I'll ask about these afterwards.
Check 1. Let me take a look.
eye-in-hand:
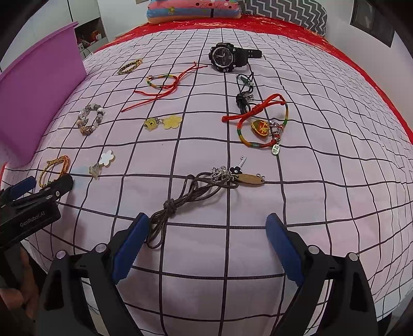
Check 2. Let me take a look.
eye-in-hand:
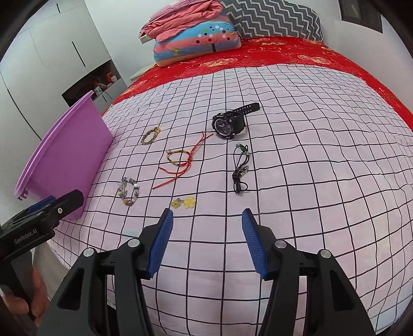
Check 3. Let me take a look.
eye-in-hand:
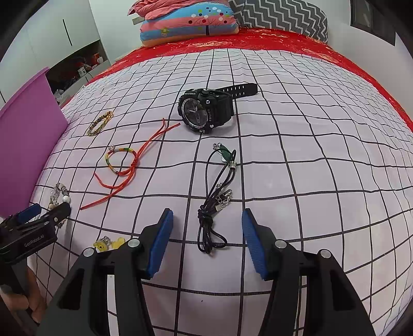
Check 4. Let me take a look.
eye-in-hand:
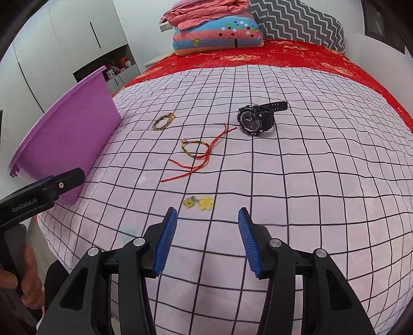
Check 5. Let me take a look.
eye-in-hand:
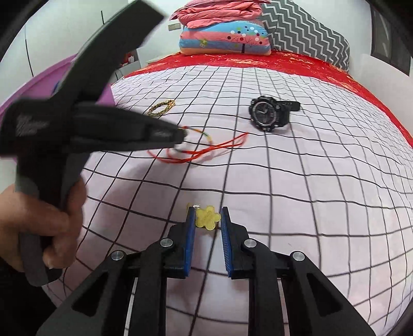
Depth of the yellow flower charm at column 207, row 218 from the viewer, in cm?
13.4 cm.
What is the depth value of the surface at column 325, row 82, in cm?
44.1 cm.
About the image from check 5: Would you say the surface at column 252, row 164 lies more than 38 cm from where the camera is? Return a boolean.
False
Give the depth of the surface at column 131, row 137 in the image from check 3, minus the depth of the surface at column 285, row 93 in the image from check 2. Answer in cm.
-16.6 cm.
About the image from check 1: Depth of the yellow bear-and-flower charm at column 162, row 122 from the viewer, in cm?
16.1 cm.
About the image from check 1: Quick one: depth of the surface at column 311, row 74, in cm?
22.5 cm.
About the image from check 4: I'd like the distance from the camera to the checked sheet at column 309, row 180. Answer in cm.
19.1 cm.
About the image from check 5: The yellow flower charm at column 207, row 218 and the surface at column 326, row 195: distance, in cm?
13.4 cm.
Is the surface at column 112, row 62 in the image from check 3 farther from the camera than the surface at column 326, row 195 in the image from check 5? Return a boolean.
True
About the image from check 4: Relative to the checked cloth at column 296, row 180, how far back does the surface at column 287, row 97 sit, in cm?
13.5 cm.
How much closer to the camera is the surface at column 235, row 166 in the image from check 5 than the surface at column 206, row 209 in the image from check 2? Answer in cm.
5.2 cm.
